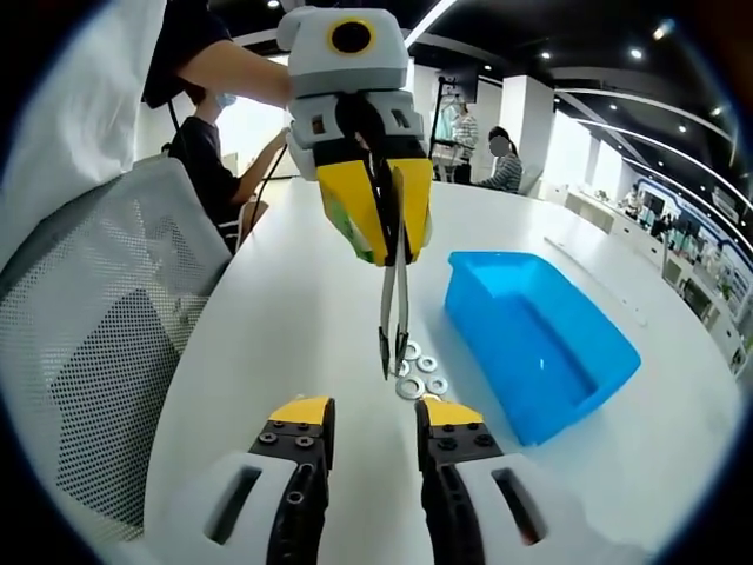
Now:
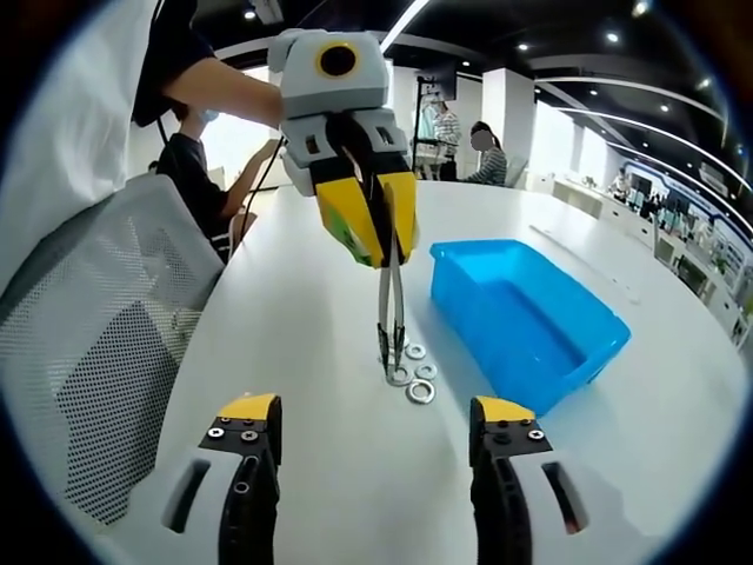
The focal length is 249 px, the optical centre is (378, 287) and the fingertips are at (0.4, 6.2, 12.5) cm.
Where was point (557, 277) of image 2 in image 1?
[572, 296]
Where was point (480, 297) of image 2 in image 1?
[495, 311]
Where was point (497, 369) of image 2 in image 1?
[508, 389]
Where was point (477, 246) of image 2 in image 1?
[494, 258]
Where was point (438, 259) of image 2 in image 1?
[456, 268]
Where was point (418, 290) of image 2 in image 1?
[431, 298]
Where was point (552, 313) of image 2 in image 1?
[564, 332]
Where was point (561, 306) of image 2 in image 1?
[574, 326]
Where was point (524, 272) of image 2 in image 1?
[539, 287]
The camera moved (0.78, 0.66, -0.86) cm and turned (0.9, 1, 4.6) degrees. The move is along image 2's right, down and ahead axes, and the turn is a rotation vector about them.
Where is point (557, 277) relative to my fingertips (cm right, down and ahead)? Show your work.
In image 1: (572, 296)
Lens distortion: too large to triangulate
Depth by eye ≈ 19.6 cm
Right of the camera ≈ 17.3 cm
Down from the camera ≈ -1.0 cm
From the fingertips = (right, down, depth) - fingertips = (17.3, -1.0, 19.6) - (0.4, 6.2, 12.5) = (16.9, -7.2, 7.1) cm
If I closed now, would that point be between the fingertips? no
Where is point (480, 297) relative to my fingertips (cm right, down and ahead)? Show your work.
In image 1: (495, 311)
Lens distortion: too large to triangulate
Depth by eye ≈ 15.8 cm
Right of the camera ≈ 6.9 cm
Down from the camera ≈ 0.7 cm
From the fingertips = (right, down, depth) - fingertips = (6.9, 0.7, 15.8) - (0.4, 6.2, 12.5) = (6.5, -5.5, 3.3) cm
If I closed now, would that point be between the fingertips? no
